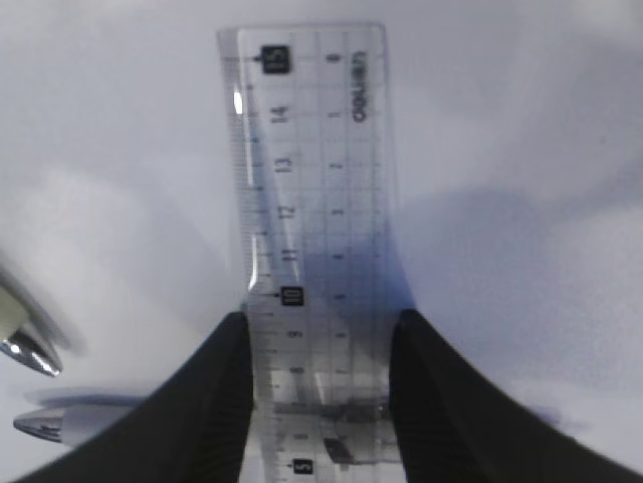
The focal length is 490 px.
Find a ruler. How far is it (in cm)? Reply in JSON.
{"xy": [306, 86], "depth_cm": 9.3}
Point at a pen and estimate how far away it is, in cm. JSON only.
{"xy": [72, 425], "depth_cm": 13.7}
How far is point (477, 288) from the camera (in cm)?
11.2
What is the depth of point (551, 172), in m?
0.10
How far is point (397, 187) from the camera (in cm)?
10.1
